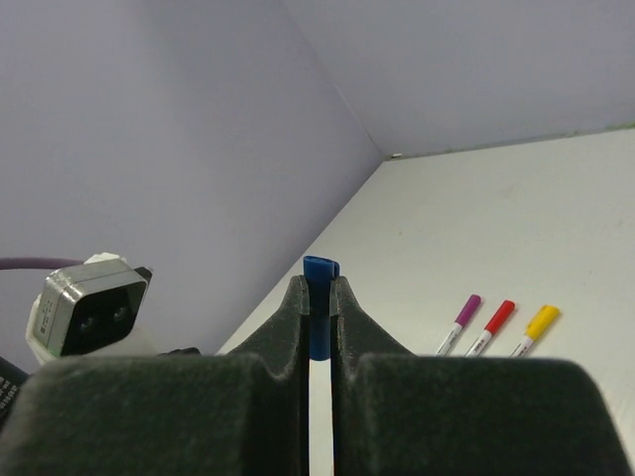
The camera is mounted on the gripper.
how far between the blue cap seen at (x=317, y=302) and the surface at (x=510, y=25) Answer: 60.4 centimeters
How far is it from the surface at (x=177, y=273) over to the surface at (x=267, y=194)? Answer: 23.7 centimeters
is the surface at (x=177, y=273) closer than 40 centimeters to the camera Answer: no
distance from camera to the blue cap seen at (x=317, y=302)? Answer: 11.4 centimeters
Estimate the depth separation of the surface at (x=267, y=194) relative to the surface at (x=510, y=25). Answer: 26.3 centimeters
